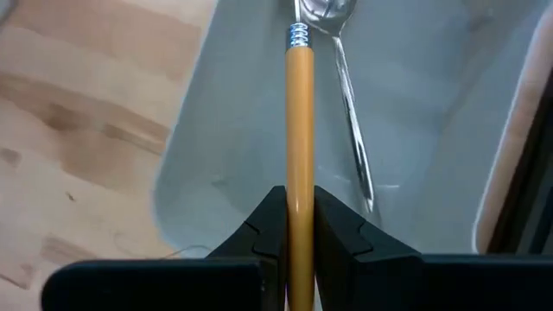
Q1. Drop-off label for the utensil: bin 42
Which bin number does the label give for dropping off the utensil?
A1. The label says the utensil should go in bin 42.

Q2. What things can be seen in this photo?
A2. There is a grey bin, a shiny metal spoon, a utensil with a wooden-looking handle, black gripper fingers and a wooden surface.

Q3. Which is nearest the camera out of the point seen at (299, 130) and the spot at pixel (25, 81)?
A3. the point seen at (299, 130)

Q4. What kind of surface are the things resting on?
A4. They are resting on a light wooden surface with a patchwork grain.

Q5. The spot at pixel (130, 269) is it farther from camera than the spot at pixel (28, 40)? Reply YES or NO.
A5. NO

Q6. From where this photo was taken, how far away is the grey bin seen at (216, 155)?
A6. 19.4 cm

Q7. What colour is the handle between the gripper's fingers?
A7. Orange-yellow

